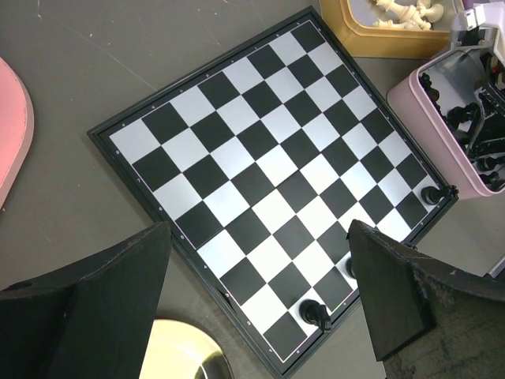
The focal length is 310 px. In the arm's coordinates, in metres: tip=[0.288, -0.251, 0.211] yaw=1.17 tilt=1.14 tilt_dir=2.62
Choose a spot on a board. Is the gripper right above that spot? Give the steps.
Board: at (272, 148)
Where the gripper would land: (218, 250)
Offset right in the image ≈ 0.057 m
Offset up in the image ≈ 0.113 m
Image right, in the arm's axes = (cos(yaw), sin(yaw)) = (cos(1.17), sin(1.17)) = (0.390, 0.921)
Image up, in the arm's axes = (-sin(yaw), cos(yaw)) = (-0.921, 0.390)
Move = offset right · image right + offset up · image up = 0.057 · (0.390, 0.921) + 0.113 · (-0.921, 0.390) = (-0.082, 0.097) m
Target = tip + move = (0.288, -0.251) + (-0.082, 0.097) = (0.206, -0.154) m
Length of the move = √((-0.082)² + 0.097²) = 0.127 m
Lined up (within 0.02 m)? 0.127 ≥ 0.02, so no
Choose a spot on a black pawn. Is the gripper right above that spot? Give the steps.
Black pawn: at (312, 312)
Where the gripper would land: (218, 250)
Offset right in the image ≈ 0.094 m
Offset up in the image ≈ -0.060 m
Image right, in the arm's axes = (cos(yaw), sin(yaw)) = (cos(1.17), sin(1.17)) = (0.390, 0.921)
Image up, in the arm's axes = (-sin(yaw), cos(yaw)) = (-0.921, 0.390)
Move = offset right · image right + offset up · image up = 0.094 · (0.390, 0.921) + (-0.060) · (-0.921, 0.390) = (0.092, 0.063) m
Target = tip + move = (0.288, -0.251) + (0.092, 0.063) = (0.380, -0.188) m
Length of the move = √(0.092² + 0.063²) = 0.112 m
Lined up (within 0.02 m)? 0.112 ≥ 0.02, so no
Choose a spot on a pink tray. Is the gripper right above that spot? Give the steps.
Pink tray: at (409, 102)
Where the gripper would land: (218, 250)
Offset right in the image ≈ 0.237 m
Offset up in the image ≈ 0.189 m
Image right, in the arm's axes = (cos(yaw), sin(yaw)) = (cos(1.17), sin(1.17)) = (0.390, 0.921)
Image up, in the arm's axes = (-sin(yaw), cos(yaw)) = (-0.921, 0.390)
Move = offset right · image right + offset up · image up = 0.237 · (0.390, 0.921) + 0.189 · (-0.921, 0.390) = (-0.082, 0.292) m
Target = tip + move = (0.288, -0.251) + (-0.082, 0.292) = (0.206, 0.041) m
Length of the move = √((-0.082)² + 0.292²) = 0.303 m
Lined up (within 0.02 m)? 0.303 ≥ 0.02, so no
